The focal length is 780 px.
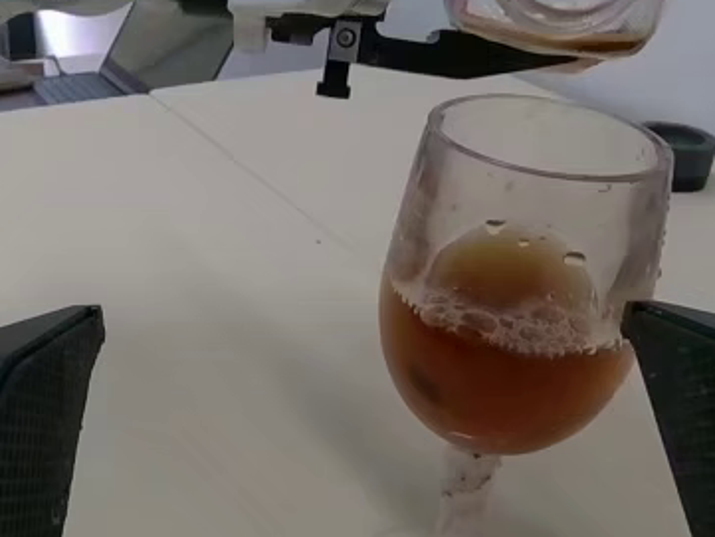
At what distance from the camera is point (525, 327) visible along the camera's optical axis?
19.1 cm

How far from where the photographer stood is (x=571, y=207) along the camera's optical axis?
184mm

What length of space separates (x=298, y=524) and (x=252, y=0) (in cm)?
18.8

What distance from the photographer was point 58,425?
83 mm

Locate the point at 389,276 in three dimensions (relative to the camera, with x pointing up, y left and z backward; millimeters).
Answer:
(-2, -8, -218)

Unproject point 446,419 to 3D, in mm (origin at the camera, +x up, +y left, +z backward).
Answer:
(-40, -23, -211)

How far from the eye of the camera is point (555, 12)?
0.621ft

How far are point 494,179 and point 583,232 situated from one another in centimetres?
2.4

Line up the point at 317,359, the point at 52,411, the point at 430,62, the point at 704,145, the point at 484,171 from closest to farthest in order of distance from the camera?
the point at 52,411, the point at 484,171, the point at 430,62, the point at 317,359, the point at 704,145

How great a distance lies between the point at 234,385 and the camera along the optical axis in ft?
1.162

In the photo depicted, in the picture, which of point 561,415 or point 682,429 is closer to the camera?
point 682,429

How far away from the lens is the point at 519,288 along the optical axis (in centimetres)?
19.0

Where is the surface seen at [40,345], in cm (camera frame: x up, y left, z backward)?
(-0.8, 3.3, -8.0)

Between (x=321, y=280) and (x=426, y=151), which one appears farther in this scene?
(x=321, y=280)

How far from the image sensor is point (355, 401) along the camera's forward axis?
35.2cm

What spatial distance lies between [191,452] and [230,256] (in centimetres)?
16.5

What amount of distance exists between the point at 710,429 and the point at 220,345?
30.9cm

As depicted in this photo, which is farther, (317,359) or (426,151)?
(317,359)

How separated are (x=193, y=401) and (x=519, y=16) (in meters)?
0.222

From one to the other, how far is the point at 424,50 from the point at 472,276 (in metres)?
0.089

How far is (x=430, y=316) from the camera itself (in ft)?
0.660

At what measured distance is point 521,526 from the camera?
29.8 cm

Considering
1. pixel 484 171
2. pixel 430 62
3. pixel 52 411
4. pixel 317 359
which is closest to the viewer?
pixel 52 411
